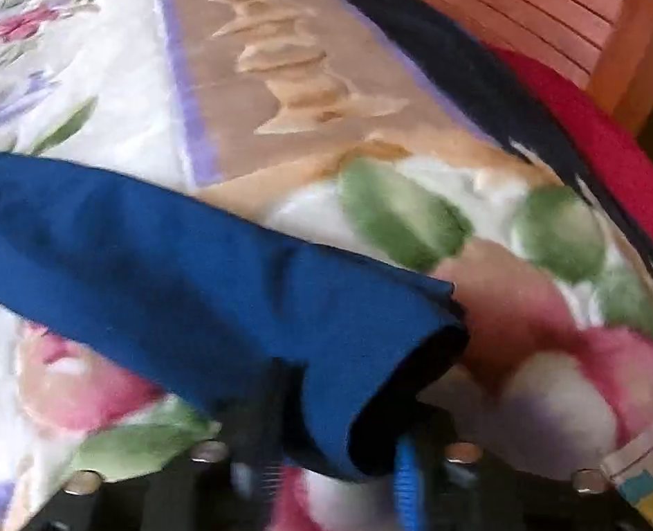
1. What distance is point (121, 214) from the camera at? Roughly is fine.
approximately 16cm
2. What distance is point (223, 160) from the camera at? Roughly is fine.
approximately 20cm
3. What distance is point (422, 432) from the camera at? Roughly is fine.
approximately 9cm
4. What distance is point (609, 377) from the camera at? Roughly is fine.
approximately 14cm
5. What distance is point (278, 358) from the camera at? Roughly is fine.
approximately 12cm
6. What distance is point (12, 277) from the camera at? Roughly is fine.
approximately 15cm
